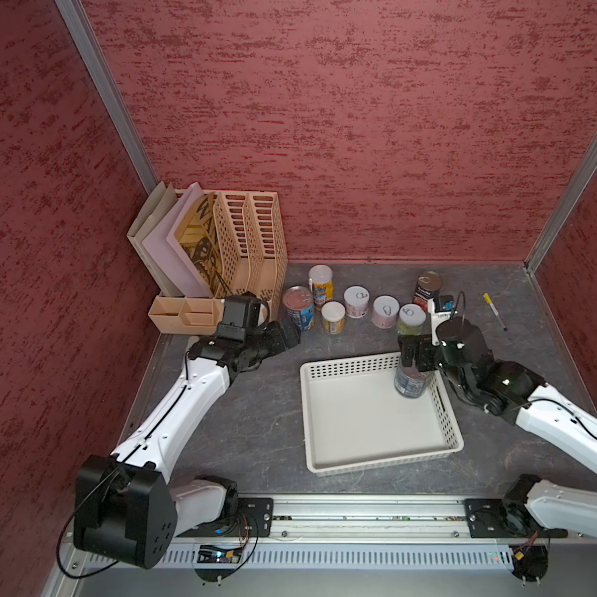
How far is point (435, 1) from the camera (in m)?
0.709
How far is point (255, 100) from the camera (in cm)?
85.5
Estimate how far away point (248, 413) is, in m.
0.898
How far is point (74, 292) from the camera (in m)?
0.749
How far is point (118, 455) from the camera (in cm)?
42.3
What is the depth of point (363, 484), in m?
0.803
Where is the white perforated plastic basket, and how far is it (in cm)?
(356, 417), 90.1 cm
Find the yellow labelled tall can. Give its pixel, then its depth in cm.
(320, 276), 101.3 cm
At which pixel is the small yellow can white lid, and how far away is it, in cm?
(333, 313), 101.3 cm
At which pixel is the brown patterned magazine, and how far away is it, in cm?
(197, 234), 98.4 cm
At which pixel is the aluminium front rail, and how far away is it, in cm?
(292, 518), 76.8 cm
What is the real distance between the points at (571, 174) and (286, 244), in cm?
86.2
